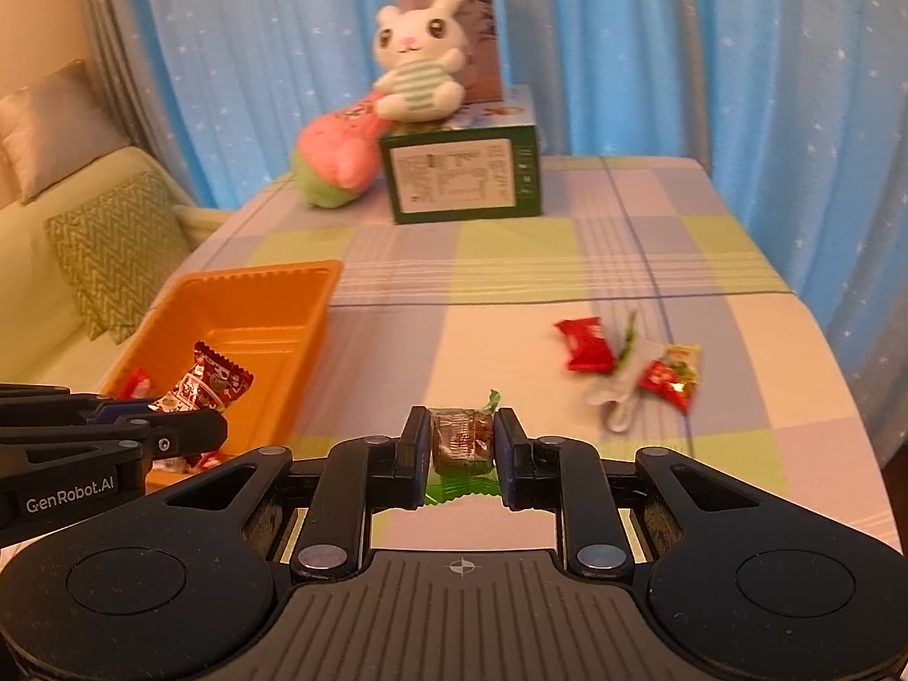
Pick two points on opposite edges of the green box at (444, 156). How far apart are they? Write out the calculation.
Actual span ~ 20.0 cm
Opposite edges: (383, 161), (538, 149)
Span in pixels = sqrt((538 - 383)**2 + (161 - 149)**2) = 155 px
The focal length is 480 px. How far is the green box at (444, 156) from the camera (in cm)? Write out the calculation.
Distance = focal length * actual span / span in pixels = 480 * 20.0 / 155 = 61.9 cm
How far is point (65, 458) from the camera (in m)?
0.096
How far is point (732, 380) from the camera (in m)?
0.365
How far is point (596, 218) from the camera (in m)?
0.603
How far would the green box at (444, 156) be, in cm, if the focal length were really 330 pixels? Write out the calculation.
Distance = focal length * actual span / span in pixels = 330 * 20.0 / 155 = 42.6 cm
